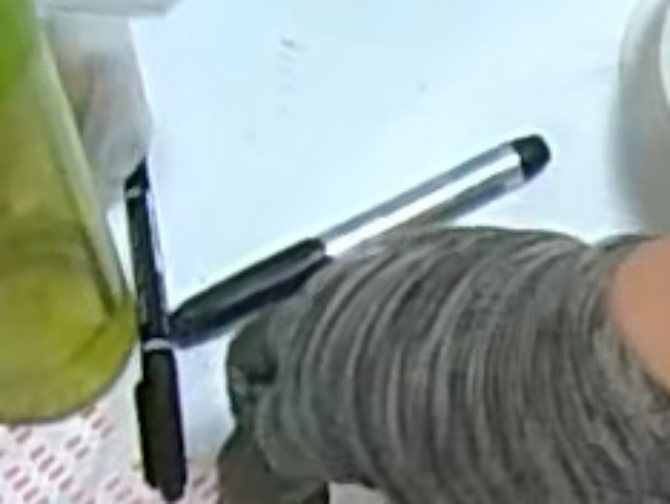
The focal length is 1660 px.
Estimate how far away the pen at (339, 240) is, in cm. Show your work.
Opposite edges: (166, 333), (550, 146)
Actual size parallel to the image plane ≈ 13.9 cm
Size in the image = √((550 − 166)² + (333 − 146)²) = 427 px
Distance = focal length × actual size ÷ size in the image = 1660 × 13.9 ÷ 427 = 54.0 cm
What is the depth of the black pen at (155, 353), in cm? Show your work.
Opposite edges: (134, 170), (168, 503)
Actual size parallel to the image plane ≈ 10.7 cm
Size in the image = √((168 − 134)² + (503 − 170)²) = 335 px
Distance = focal length × actual size ÷ size in the image = 1660 × 10.7 ÷ 335 = 53.0 cm
